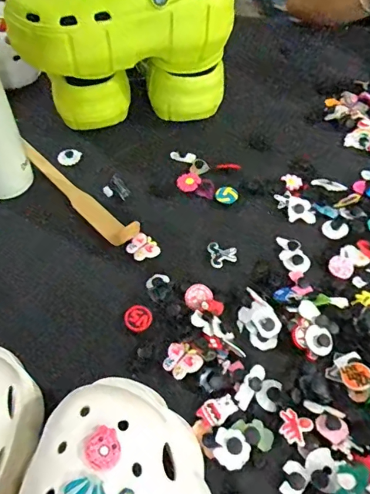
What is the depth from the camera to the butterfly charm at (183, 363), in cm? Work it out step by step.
Opposite edges: (169, 345), (198, 370)
Actual size across the view ≈ 3.3 cm
Size in the image = √((198 - 169)² + (370 - 345)²) = 38 px
Focal length ≈ 430 px
Distance from the camera = focal length · actual size / size in the image = 430 · 3.3 / 38 = 37.3 cm
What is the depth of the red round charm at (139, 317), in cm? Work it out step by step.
Opposite edges: (123, 319), (152, 319)
Actual size across the view ≈ 2.8 cm
Size in the image = 152 - 123 = 29 px
Distance from the camera = focal length · actual size / size in the image = 430 · 2.8 / 29 = 41.5 cm
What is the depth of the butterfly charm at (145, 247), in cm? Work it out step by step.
Opposite edges: (133, 237), (154, 257)
Actual size across the view ≈ 3.1 cm
Size in the image = √((154 - 133)² + (257 - 237)²) = 29 px
Distance from the camera = focal length · actual size / size in the image = 430 · 3.1 / 29 = 46.0 cm
